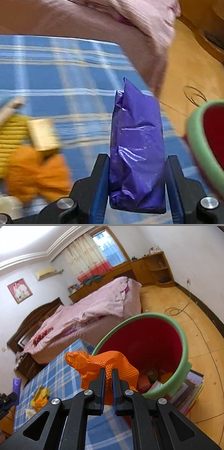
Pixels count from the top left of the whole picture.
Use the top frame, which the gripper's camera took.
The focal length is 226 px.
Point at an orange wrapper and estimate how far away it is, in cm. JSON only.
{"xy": [37, 176], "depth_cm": 18.6}
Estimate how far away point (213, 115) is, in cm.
43.3
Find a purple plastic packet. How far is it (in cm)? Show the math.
Location: (137, 153)
Opposite edges: (110, 145), (164, 146)
Span in pixels = sqrt((164 - 110)**2 + (146 - 145)**2) = 54 px
Physical span ~ 2.9 cm
Distance = focal length * physical span / span in pixels = 226 * 2.9 / 54 = 12.1 cm
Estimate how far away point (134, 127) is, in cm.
12.2
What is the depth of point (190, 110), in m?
1.49
